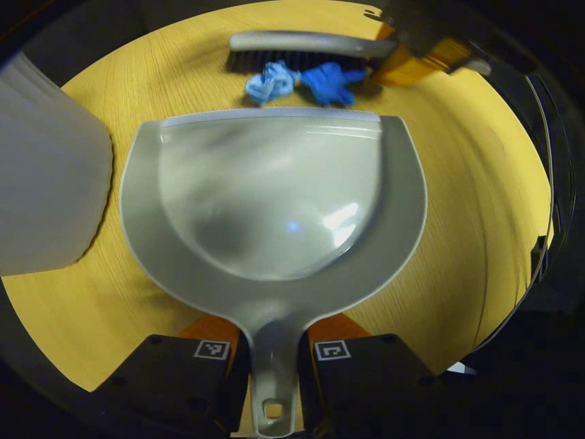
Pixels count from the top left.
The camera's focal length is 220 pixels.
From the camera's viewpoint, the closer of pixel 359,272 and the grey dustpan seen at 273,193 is pixel 359,272.
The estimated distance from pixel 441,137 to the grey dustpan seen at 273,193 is 186 mm.
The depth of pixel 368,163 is 154 mm.
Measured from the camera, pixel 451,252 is 159 mm away.
